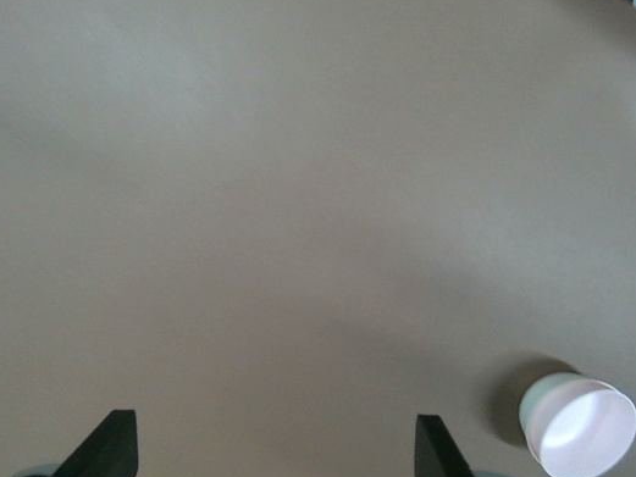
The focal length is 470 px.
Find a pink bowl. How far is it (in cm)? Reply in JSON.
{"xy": [578, 427], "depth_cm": 51.6}
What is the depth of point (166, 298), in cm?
53.3
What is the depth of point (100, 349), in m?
0.543
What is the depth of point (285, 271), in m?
0.530
